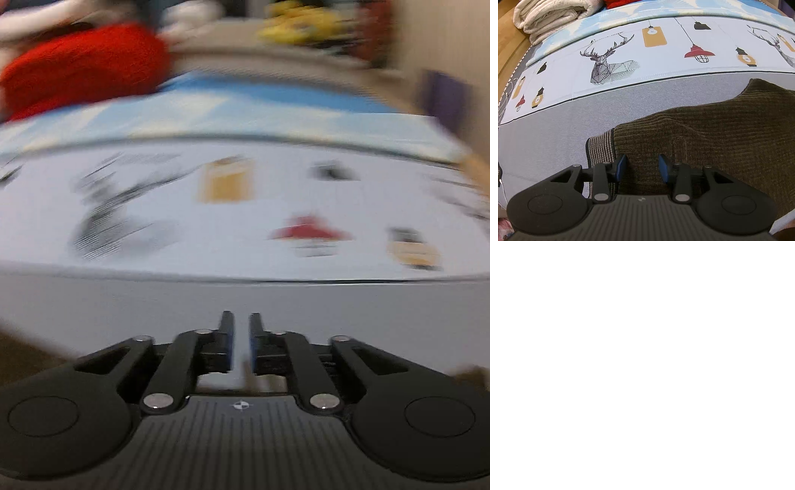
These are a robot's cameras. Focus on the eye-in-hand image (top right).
Operator: I need to know which of the striped cuff at (x=600, y=146) and the surface at (x=619, y=7) is farther from the camera. Use a full sentence.
Robot: As for the striped cuff at (x=600, y=146) and the surface at (x=619, y=7), the farther away is the surface at (x=619, y=7).
Operator: 150mm: is the bed sheet at (x=664, y=55) farther than that from the camera? (Y/N)
Robot: Y
Operator: Using depth, how far is the striped cuff at (x=600, y=146) from the bed sheet at (x=664, y=55)? Use a full sentence.
Robot: Between the striped cuff at (x=600, y=146) and the bed sheet at (x=664, y=55), the distance is 265mm.
Operator: How far apart, point to point, are the surface at (x=601, y=59) and the surface at (x=657, y=29)? Use a full sentence.
Robot: In the real scene, the surface at (x=601, y=59) and the surface at (x=657, y=29) are separated by 212mm, point to point.
